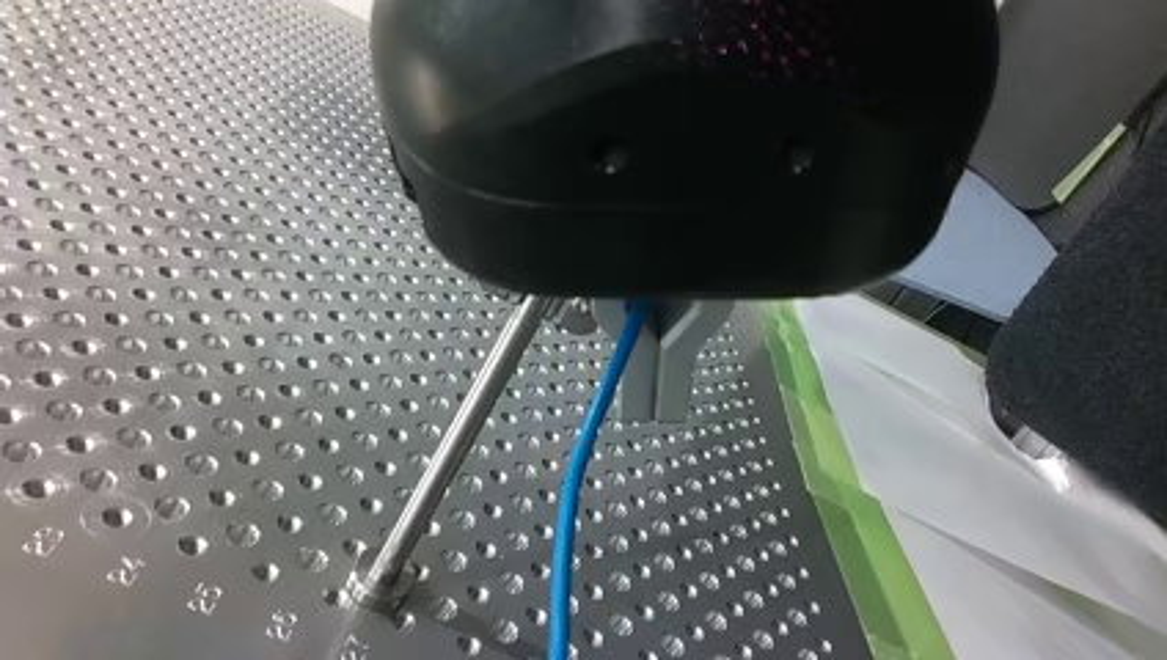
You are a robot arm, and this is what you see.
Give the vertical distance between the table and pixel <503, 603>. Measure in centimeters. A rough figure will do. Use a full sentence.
Relative to the table, the height of pixel <503, 603> is 0 centimetres.

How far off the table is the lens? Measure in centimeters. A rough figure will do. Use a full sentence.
The camera is 18 centimetres above the table.

